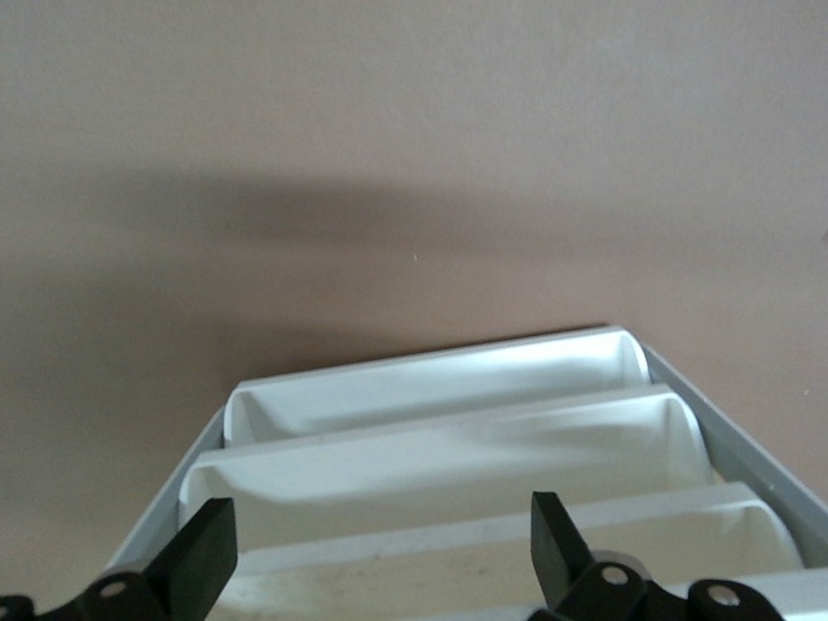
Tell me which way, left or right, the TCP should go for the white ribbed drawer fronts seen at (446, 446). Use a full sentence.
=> Compared with the jaws, the white ribbed drawer fronts seen at (446, 446) are off to the right.
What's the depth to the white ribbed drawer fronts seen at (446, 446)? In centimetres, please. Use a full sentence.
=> In camera coordinates, the white ribbed drawer fronts seen at (446, 446) have a depth of 25 cm.
